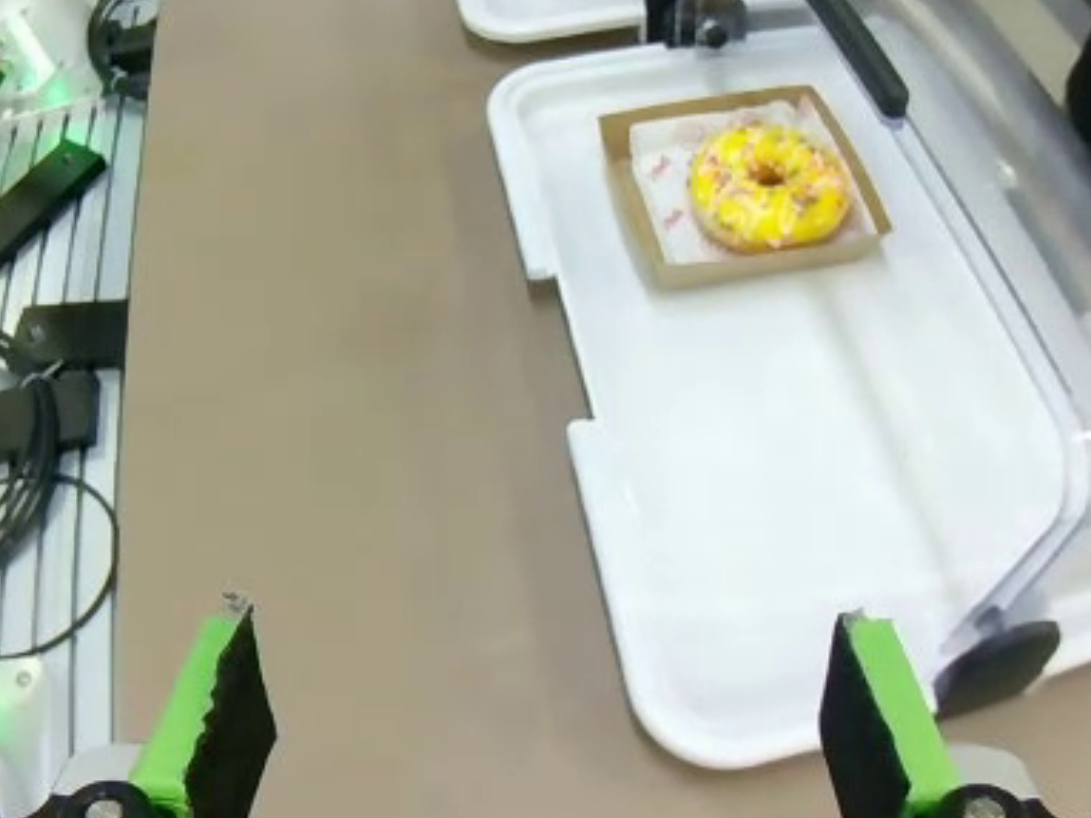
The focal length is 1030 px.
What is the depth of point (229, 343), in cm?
59.0
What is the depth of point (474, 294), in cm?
59.3
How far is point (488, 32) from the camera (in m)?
0.70
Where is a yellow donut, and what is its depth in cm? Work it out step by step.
Pixel: (767, 189)
Edges: (690, 189), (850, 189)
Apparent size = 850 - 690 = 160 px
Physical size ≈ 9.3 cm
Depth = focal length × physical size / apparent size = 1030 × 9.3 / 160 = 59.9 cm
